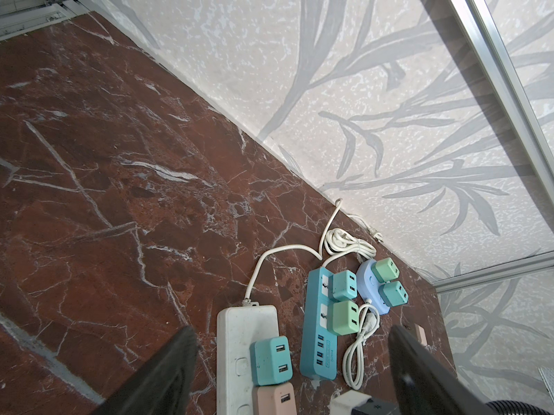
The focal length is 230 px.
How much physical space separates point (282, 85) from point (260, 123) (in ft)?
0.31

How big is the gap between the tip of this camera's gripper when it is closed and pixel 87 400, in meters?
0.24

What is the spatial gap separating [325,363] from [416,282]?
0.53 metres

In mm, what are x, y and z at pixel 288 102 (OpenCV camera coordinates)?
(26, -205, 485)

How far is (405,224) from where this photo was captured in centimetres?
66.5

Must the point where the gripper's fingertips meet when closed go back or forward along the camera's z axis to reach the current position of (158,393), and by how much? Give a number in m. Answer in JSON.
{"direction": "back", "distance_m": 0.022}

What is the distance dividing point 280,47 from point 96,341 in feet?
1.53

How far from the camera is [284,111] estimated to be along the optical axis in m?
0.50

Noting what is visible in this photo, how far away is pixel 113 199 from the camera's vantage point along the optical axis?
0.980 ft

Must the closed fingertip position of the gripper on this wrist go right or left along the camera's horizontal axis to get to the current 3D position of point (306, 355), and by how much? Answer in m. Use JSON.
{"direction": "right", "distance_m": 0.040}

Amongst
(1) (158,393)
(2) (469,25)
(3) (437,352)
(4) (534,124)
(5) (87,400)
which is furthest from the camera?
(3) (437,352)

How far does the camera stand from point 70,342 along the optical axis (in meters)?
0.23

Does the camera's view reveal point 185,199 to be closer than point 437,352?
Yes

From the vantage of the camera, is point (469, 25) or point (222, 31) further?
point (222, 31)

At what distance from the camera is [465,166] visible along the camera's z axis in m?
0.50

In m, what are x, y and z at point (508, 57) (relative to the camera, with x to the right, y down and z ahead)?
(0.348, -0.211, 0.326)

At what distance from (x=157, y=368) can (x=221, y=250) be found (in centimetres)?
28.7

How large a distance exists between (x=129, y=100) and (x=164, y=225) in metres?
0.20

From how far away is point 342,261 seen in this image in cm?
52.6

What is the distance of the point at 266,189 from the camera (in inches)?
18.56

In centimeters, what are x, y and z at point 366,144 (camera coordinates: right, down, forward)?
(20.4, -13.5, 51.5)

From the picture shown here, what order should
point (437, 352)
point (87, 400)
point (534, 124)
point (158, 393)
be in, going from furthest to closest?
point (437, 352) → point (534, 124) → point (87, 400) → point (158, 393)

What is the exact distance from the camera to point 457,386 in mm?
60

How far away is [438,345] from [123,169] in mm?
854

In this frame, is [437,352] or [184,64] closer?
[184,64]

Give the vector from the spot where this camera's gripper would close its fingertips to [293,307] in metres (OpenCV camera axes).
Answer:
(0.024, 0.107, 0.298)

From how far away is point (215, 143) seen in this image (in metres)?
0.44
